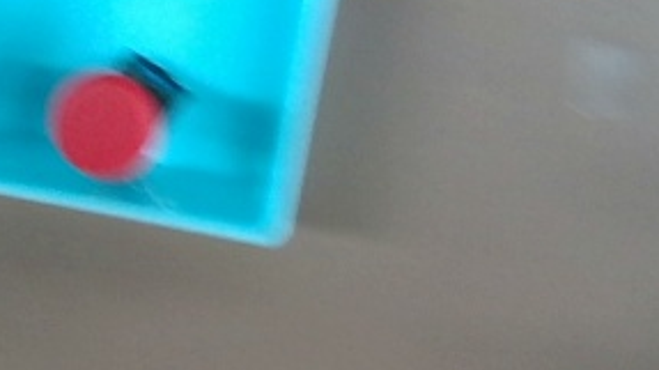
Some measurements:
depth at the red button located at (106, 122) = 13 in
